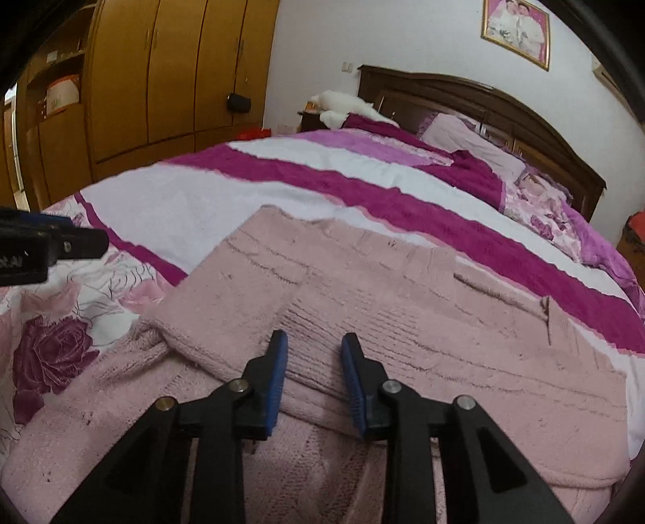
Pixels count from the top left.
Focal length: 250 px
Pixel column 263, row 120 has a depth from the camera of 81.7 inches.
From the viewpoint of this photo, pixel column 204, row 256 is 7.4 inches away.
Between pixel column 426, row 244 and pixel column 176, row 132, the one more in the foreground is pixel column 426, row 244.
From the lens, pixel column 321, row 236 is about 8.3 inches away.
Pixel column 269, row 261 appears at a camera distance of 7.0 inches.
A straight line from pixel column 204, row 256 to pixel column 426, row 244 would be 9.0 inches long.
